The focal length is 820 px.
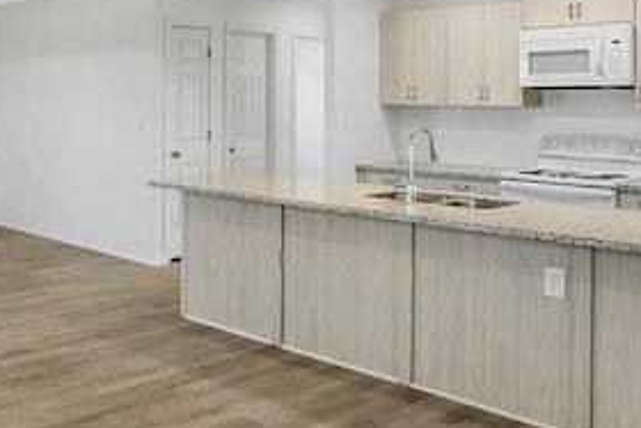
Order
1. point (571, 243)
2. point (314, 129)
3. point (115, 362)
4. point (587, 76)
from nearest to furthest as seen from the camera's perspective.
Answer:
point (571, 243)
point (115, 362)
point (587, 76)
point (314, 129)

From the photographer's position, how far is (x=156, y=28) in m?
6.88

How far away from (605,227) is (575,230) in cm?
13

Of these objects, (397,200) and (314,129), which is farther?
(314,129)

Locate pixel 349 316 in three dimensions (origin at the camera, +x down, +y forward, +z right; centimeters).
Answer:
(54, 456, 13)

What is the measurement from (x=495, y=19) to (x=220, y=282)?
3.01m

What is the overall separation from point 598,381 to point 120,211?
4731 millimetres

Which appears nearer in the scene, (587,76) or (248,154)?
(587,76)

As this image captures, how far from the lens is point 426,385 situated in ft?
14.1

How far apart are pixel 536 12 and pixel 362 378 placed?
10.3 ft

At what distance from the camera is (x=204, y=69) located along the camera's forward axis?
7468mm

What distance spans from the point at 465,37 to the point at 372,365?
124 inches

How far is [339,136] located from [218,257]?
1860mm

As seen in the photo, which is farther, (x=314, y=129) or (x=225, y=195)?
(x=314, y=129)

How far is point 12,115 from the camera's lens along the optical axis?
855 centimetres

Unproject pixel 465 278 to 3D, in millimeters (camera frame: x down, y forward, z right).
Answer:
(285, 4076, 654)

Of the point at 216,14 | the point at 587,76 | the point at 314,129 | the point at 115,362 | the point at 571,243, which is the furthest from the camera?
the point at 314,129

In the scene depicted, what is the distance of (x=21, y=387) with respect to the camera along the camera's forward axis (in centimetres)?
400

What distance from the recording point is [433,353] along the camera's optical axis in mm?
4244

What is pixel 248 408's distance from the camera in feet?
12.9

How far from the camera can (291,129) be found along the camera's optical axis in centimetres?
856

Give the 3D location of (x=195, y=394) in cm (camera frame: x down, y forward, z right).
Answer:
(88, 407, -62)

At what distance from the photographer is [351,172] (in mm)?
6798
